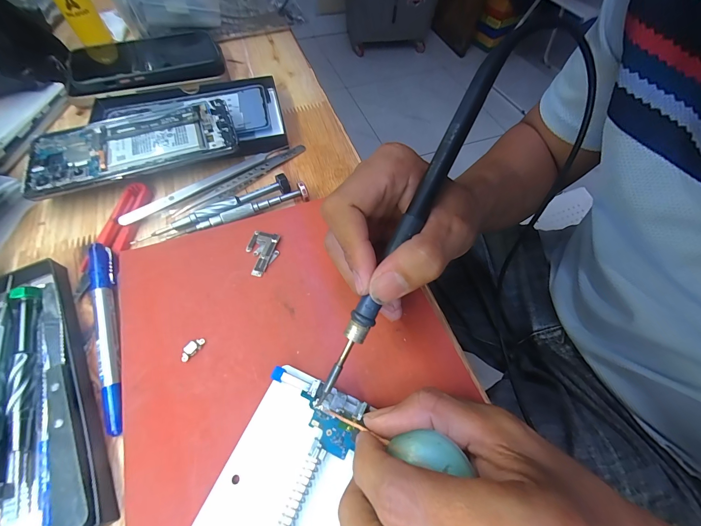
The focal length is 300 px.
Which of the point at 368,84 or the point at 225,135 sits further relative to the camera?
the point at 368,84

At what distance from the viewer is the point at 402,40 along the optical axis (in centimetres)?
146.7

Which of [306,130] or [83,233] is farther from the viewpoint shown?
[306,130]

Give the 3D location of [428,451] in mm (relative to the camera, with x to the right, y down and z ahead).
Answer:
(33, 80, 127)

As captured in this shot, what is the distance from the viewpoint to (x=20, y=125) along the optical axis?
28.4 cm

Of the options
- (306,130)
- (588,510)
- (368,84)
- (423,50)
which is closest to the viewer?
(588,510)

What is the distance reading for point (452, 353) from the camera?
0.193m

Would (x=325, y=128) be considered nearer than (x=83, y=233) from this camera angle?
No

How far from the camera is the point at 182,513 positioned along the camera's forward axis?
0.147 m

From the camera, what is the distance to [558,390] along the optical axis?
1.061ft

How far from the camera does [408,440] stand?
0.132 metres

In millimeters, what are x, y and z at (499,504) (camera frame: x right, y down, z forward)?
(45, 72, 90)

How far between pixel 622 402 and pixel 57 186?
51.7 centimetres

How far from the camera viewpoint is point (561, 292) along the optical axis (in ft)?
1.114

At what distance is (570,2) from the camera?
1.228 meters

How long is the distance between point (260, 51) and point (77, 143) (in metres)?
0.239

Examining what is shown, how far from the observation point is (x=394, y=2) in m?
1.226

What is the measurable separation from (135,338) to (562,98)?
39.8cm

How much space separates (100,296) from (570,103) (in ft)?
1.333

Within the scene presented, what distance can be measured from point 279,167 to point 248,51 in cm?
21.0

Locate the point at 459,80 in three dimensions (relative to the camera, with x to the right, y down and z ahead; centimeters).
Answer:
(52.9, -88.8, 145.8)

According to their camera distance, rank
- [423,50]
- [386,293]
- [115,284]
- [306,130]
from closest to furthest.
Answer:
[386,293]
[115,284]
[306,130]
[423,50]

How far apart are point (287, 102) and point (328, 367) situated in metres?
0.284
